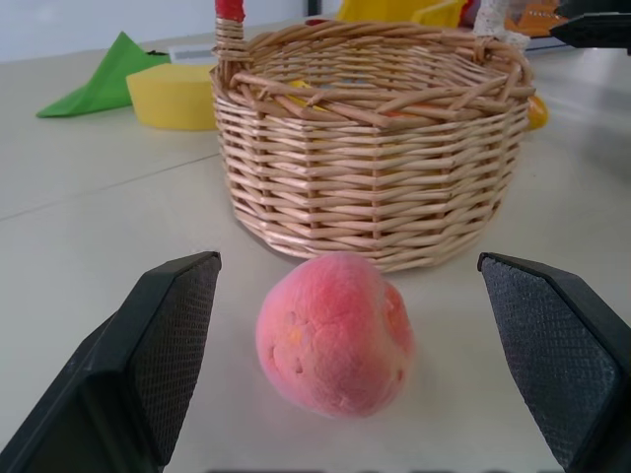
Question: Estimate depth: the surface at (324,26). Answer in a sentence.
Answer: The depth is 31.5 centimetres.

Question: Depth to the surface at (139,229), please. Answer in a sentence.
Answer: The camera is 26.1 centimetres from the surface at (139,229).

Question: What is the distance between the surface at (419,34) and the surface at (174,159), measured point to point? Tell me briefly.
Answer: 22.9 centimetres

Question: Judging from the image, how far is the surface at (324,26) from the surface at (118,187)? Tell me briefly.
Answer: Around 21.1 centimetres.

Question: Distance of the surface at (419,34) from the lens? Tell me briefly.
Answer: 30.7 centimetres, roughly.

Question: The surface at (281,383) or the surface at (174,159): which one is farther away from the camera? Tell me briefly.
Answer: The surface at (174,159), by depth.

Question: Does the surface at (118,187) sit beyond the 70 centimetres mark from the camera?
Answer: No.

